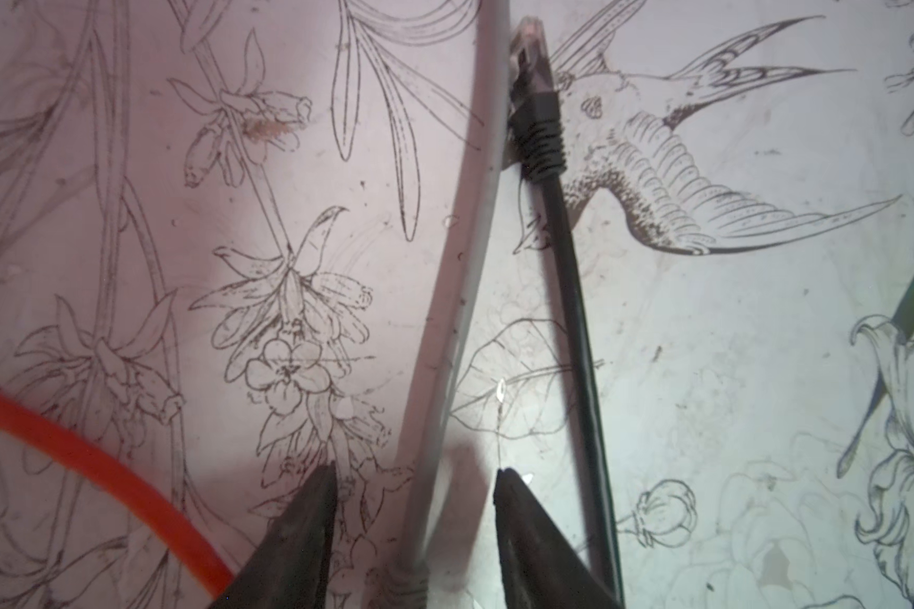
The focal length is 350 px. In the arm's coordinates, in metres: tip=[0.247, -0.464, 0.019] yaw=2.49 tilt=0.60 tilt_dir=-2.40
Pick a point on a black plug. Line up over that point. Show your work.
Black plug: at (531, 55)
Spot straight below the gripper: (409, 481)
Error right in the picture ≈ 0.035 m
Error up in the picture ≈ 0.116 m
Picture right, in the arm's axes = (cos(yaw), sin(yaw)) = (cos(2.49), sin(2.49)) = (-0.795, 0.606)
Picture up, in the arm's axes = (-sin(yaw), cos(yaw)) = (-0.606, -0.795)
Move = error right × picture right + error up × picture up = 0.035 × (-0.795, 0.606) + 0.116 × (-0.606, -0.795) = (-0.098, -0.071) m
Target = tip + move = (0.247, -0.464) + (-0.098, -0.071) = (0.149, -0.535) m
Distance to move = √((-0.098)² + (-0.071)²) = 0.121 m
Lined up before the move (within 0.02 m)? 0.121 ≥ 0.02, so no
